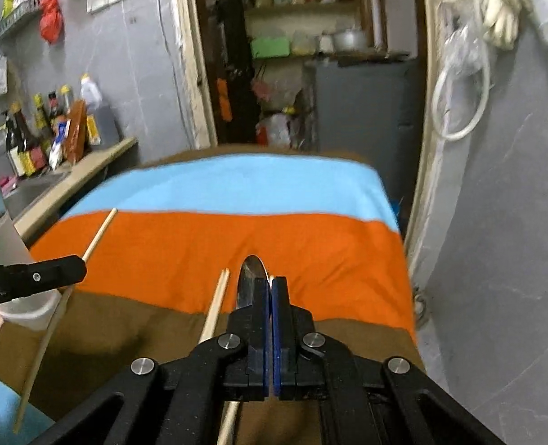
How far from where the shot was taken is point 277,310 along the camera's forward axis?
0.10 m

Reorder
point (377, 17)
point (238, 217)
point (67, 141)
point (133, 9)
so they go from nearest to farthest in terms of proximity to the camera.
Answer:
point (238, 217) < point (133, 9) < point (67, 141) < point (377, 17)

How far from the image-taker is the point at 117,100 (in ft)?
2.37

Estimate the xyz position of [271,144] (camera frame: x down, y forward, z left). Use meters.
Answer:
(-0.487, 1.687, 0.017)

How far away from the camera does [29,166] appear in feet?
2.05

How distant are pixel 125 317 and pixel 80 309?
0.223 feet

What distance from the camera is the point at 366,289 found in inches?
9.97

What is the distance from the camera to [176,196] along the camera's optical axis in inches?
15.77

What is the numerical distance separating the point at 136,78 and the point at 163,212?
1.911 ft

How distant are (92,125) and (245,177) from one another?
0.60m

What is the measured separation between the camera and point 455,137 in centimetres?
60.4

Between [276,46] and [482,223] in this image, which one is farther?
[276,46]

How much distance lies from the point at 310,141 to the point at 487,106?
1114mm

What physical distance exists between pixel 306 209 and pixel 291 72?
176.4 centimetres

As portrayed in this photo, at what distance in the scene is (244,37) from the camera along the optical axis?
136.4 centimetres

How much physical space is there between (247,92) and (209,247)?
1395 millimetres

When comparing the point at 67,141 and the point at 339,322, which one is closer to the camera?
the point at 339,322

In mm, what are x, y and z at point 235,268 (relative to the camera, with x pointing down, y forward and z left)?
(48, 284, 39)

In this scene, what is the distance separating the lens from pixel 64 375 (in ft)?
0.56

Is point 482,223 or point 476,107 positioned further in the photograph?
point 482,223

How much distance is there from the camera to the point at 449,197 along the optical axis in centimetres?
80.2

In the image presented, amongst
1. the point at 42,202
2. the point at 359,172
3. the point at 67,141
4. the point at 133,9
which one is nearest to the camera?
the point at 359,172

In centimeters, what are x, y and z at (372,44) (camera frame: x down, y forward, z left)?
(-118.0, 148.7, -67.1)
